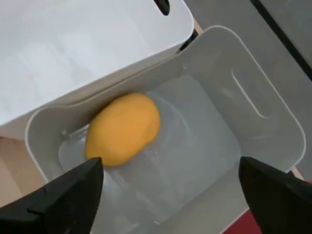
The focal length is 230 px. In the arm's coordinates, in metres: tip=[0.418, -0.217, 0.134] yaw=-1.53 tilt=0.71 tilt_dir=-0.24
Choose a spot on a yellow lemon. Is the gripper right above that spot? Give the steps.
Yellow lemon: pixel (122, 129)
Spot straight below the gripper: (130, 187)
Offset right in the picture ≈ -0.015 m
Offset up in the picture ≈ 0.043 m
Picture right, in the arm's axes = (cos(yaw), sin(yaw)) = (cos(-1.53), sin(-1.53)) = (0.041, -0.999)
Picture up, in the arm's axes = (-sin(yaw), cos(yaw)) = (0.999, 0.041)
Move = offset right · picture right + offset up · picture up = -0.015 · (0.041, -0.999) + 0.043 · (0.999, 0.041) = (0.042, 0.017) m
Target = tip + move = (0.418, -0.217) + (0.042, 0.017) = (0.460, -0.200) m
Distance to move = √(0.042² + 0.017²) = 0.045 m
Lined up (within 0.02 m)? 0.045 ≥ 0.02, so no
